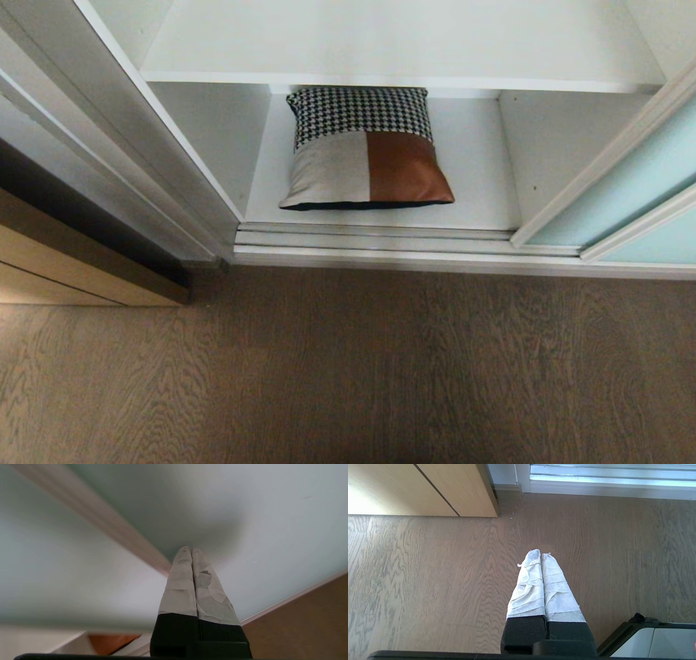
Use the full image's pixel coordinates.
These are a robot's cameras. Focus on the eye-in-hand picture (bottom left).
Query: Tell me how far into the scene the surface at x=330, y=644 sits, measured from the camera. Report lengths in centimetres. No need to be exact. Number only.
Result: 66
Query: What distance separates the surface at x=322, y=627 from the camera, in centimetres? No need to be exact. Number only.
Result: 69
Query: Please report the distance between the lens and the surface at x=343, y=636. Report lengths in centimetres. No need to be exact. Number only.
Result: 66
Query: If you stretched a string from the surface at x=278, y=645 straight to the surface at x=330, y=644, how long would it be, in centimetres? No need to be exact. Number only.
Result: 17
Query: Along the viewing direction, how far away is the surface at x=278, y=645, in centimetres? No need to be exact. Number only.
Result: 71
Query: Does the gap between the lens and the surface at x=259, y=625 exceed 36 centimetres? True or false?
Result: true
Query: At what distance from the camera does the surface at x=334, y=624 appear, in centimetres? No need to be exact. Number only.
Result: 68
Query: Along the viewing direction, how far away is the surface at x=262, y=628, in centimetres? No need to be exact. Number only.
Result: 75
